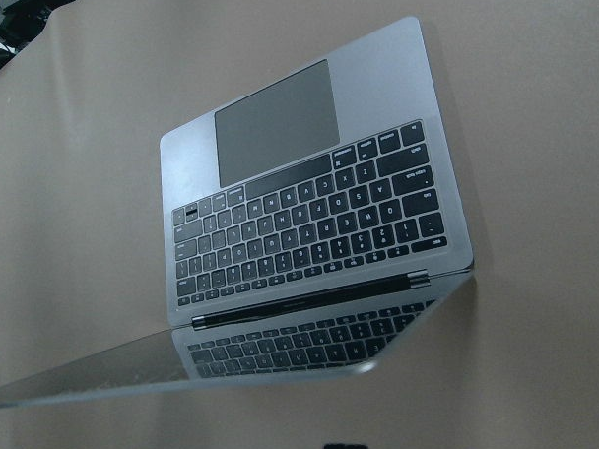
### Estimate how far from the lens the point at (492, 64) is. I need it in mm. Reply in plain English.
From the viewpoint of this photo, the point at (492, 64) is 337 millimeters away.

### Tell me the distance from the viewpoint to the point at (591, 222). I need it in mm. Reply in plain English.
The distance from the camera to the point at (591, 222) comes out to 287 millimeters.

### please estimate depth for the point at (303, 37)
I need it in mm. Reply in plain English.
The distance from the camera to the point at (303, 37) is 439 millimeters.

### Tell me which of the point at (213, 354) and the point at (102, 85) is more distant from the lens. Reply in plain English.
Looking at the point at (213, 354) and the point at (102, 85), the one further back is the point at (102, 85).

### Report the depth value at the point at (506, 415). I need it in mm. Reply in plain English.
In camera coordinates, the point at (506, 415) has a depth of 296 millimeters.

### The point at (30, 369) — depth, in mm? Reply in plain English.
The z-distance from the camera to the point at (30, 369) is 598 millimeters.

### Could you work out the distance between the point at (506, 415) and the point at (591, 222), in mm? Reply in plain English.
The real-world distance between the point at (506, 415) and the point at (591, 222) is approximately 136 millimeters.

